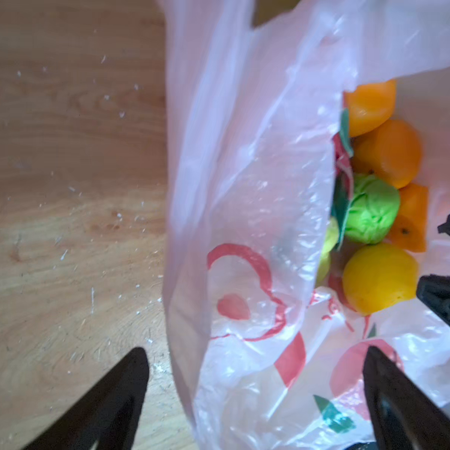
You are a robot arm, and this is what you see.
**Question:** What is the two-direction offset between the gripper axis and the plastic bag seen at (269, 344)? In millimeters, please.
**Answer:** right 9, down 29

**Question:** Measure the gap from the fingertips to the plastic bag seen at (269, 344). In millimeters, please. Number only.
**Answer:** 42

